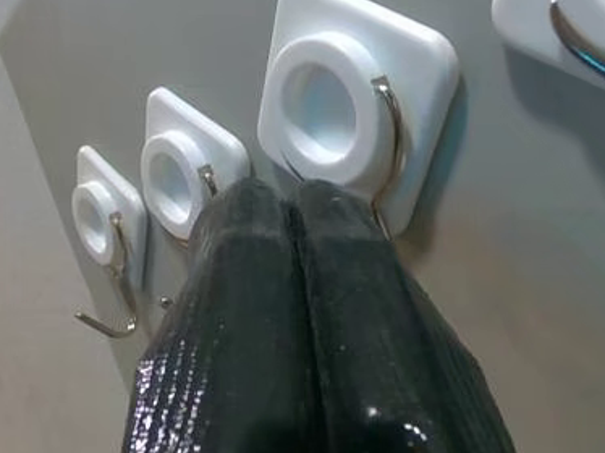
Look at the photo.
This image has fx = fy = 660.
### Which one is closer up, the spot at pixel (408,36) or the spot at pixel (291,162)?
It looks like the spot at pixel (408,36) is nearer.

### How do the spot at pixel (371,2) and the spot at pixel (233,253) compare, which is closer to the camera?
The spot at pixel (233,253) is in front.

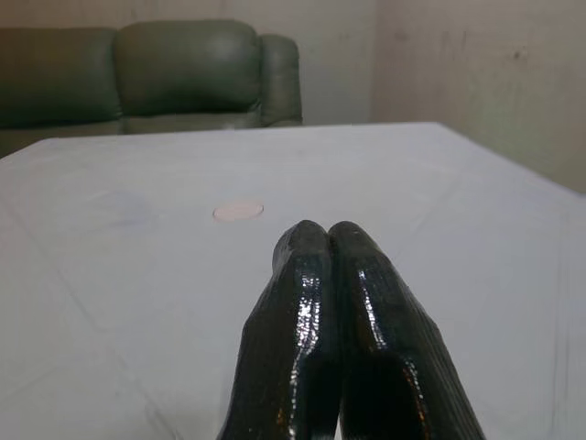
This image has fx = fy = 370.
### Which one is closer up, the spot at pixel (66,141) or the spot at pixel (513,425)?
It looks like the spot at pixel (513,425) is nearer.

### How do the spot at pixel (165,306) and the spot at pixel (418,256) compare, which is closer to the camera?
The spot at pixel (165,306) is in front.

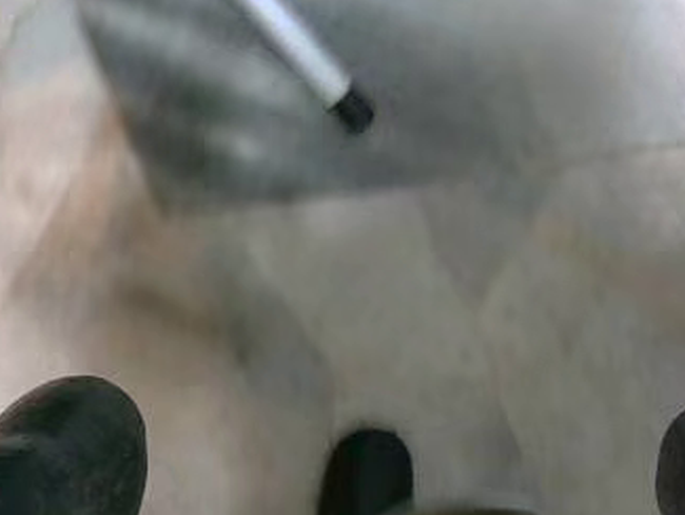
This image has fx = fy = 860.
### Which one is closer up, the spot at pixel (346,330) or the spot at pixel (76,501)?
It looks like the spot at pixel (76,501) is nearer.

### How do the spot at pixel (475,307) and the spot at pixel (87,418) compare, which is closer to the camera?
The spot at pixel (87,418) is in front.

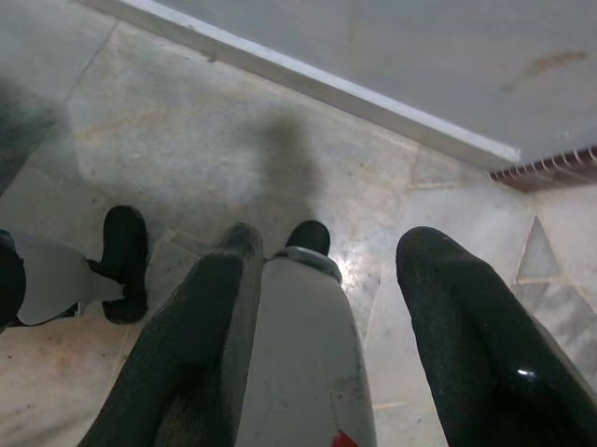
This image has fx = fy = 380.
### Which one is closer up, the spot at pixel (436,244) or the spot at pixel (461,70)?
It looks like the spot at pixel (436,244) is nearer.

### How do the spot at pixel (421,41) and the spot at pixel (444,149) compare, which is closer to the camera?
The spot at pixel (421,41) is in front.

